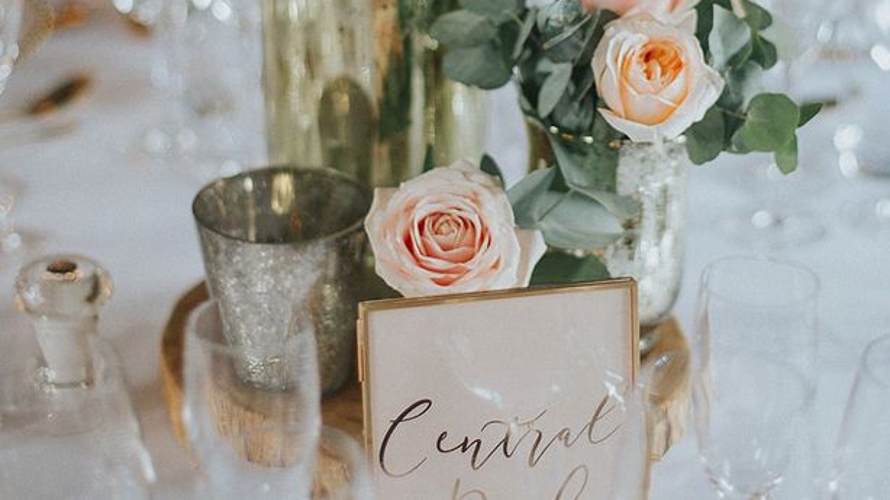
**Question:** how long the wooden slice charger located at (351, 400) in real life
Report lengths in feet. A rough figure will do. Leave out the unit.
**Answer:** 1

